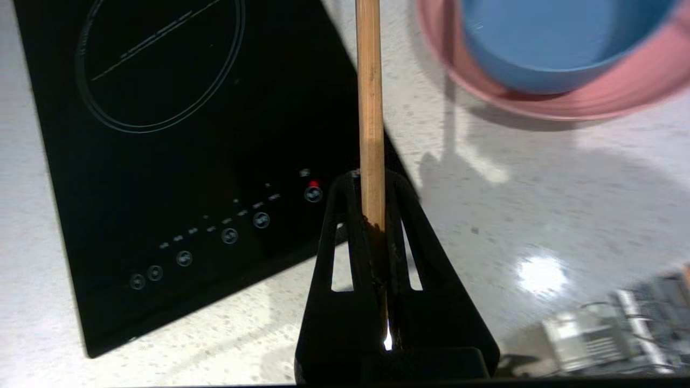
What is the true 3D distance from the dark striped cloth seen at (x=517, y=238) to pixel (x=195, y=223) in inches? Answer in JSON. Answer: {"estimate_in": null}
depth check: pixel (x=554, y=49) vs pixel (x=165, y=287), which is farther
Answer in JSON. Answer: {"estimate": "pixel (x=165, y=287)"}
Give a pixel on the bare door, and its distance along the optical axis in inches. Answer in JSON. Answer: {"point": null, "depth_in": null}
What's the z-distance of pixel (x=30, y=158) from the camera in inches? Answer in JSON. Answer: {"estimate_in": 15.1}
So how far away from us is the black induction hob seen at (x=178, y=161) in this picture in inches? Answer in JSON. Answer: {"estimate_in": 12.6}
